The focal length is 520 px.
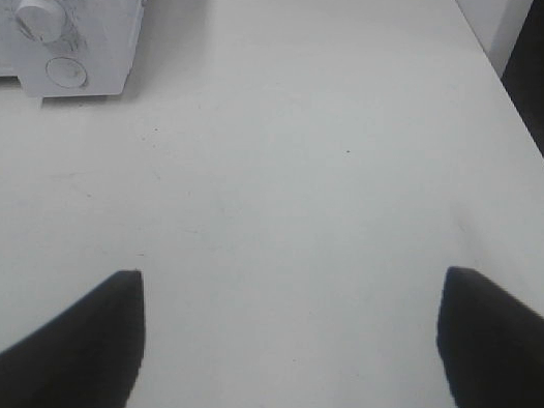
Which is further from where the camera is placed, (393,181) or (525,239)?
(393,181)

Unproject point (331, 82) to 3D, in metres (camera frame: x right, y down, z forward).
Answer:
(0.064, -0.132, 0.550)

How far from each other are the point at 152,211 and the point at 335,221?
156mm

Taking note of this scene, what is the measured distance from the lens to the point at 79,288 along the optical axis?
404mm

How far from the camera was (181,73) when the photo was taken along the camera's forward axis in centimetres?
56.3

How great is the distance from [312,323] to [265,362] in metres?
0.044

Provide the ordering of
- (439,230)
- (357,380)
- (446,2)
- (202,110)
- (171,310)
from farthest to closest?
(446,2)
(202,110)
(439,230)
(171,310)
(357,380)

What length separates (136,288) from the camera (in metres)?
0.114

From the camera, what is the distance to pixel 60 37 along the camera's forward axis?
18.13 inches

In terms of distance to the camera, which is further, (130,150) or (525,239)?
(130,150)

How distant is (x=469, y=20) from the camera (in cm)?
61.7

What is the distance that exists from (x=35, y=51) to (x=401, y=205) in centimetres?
35.5

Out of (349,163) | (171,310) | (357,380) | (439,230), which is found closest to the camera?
(357,380)

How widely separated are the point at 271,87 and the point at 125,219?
0.691 ft

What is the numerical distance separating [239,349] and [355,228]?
5.38 inches

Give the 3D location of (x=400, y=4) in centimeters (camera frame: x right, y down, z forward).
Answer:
(16.5, -25.5, 64.5)

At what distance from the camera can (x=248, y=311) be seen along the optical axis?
0.387m

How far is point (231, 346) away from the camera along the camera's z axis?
1.218 ft

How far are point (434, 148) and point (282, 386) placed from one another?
264mm

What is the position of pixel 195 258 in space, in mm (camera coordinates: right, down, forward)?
(-60, 43, 416)

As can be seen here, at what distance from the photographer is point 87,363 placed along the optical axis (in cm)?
9.1

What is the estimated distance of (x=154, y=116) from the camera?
1.706 ft

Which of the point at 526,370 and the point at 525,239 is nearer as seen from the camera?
the point at 526,370
